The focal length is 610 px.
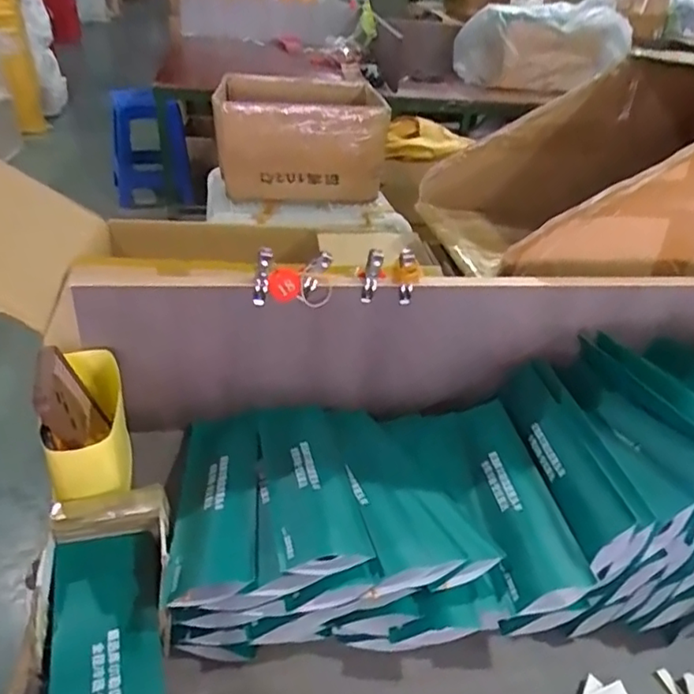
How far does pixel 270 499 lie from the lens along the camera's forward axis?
57.0 cm

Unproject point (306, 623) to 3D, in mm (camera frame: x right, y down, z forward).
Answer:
(-33, 224, 493)

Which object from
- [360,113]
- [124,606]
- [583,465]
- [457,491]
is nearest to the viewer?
[124,606]

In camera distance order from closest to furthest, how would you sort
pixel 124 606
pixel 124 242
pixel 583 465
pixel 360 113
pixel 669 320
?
pixel 124 606, pixel 583 465, pixel 669 320, pixel 124 242, pixel 360 113

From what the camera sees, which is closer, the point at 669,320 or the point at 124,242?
the point at 669,320

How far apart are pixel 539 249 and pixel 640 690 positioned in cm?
47.1

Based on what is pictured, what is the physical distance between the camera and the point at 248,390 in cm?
73.0

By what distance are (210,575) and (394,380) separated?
33.1 centimetres

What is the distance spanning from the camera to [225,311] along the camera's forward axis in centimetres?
64.8

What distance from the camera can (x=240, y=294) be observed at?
2.075ft

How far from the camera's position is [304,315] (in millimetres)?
660

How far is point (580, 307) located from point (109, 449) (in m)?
0.537

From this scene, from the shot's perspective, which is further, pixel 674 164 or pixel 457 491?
pixel 674 164

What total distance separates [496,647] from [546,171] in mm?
801

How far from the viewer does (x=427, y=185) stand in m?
1.041

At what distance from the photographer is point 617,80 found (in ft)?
3.207

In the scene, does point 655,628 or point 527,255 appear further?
point 527,255

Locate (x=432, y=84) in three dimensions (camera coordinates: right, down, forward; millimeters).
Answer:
(331, -1015, 2349)

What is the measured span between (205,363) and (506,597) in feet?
1.322

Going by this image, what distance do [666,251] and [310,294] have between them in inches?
18.78

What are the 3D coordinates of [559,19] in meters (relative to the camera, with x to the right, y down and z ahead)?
(0.780, -1.202, 2.226)

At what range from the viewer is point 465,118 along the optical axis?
2.356 metres

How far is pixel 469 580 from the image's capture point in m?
0.516
